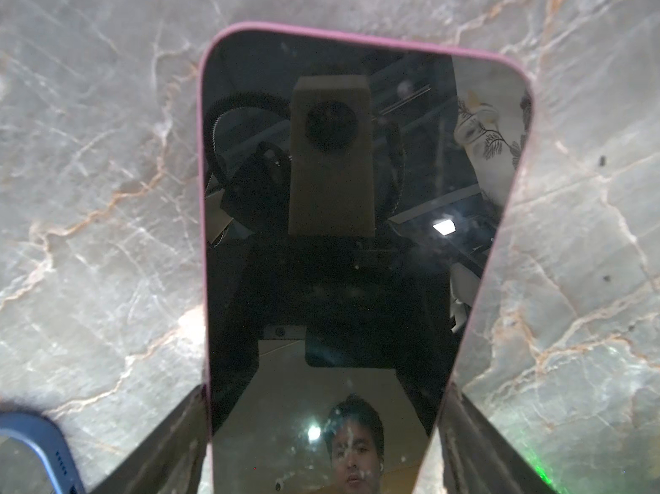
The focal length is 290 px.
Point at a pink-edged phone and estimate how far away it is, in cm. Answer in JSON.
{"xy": [393, 191], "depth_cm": 7.3}
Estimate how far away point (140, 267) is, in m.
0.082
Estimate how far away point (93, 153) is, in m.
0.072
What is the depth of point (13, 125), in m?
0.070
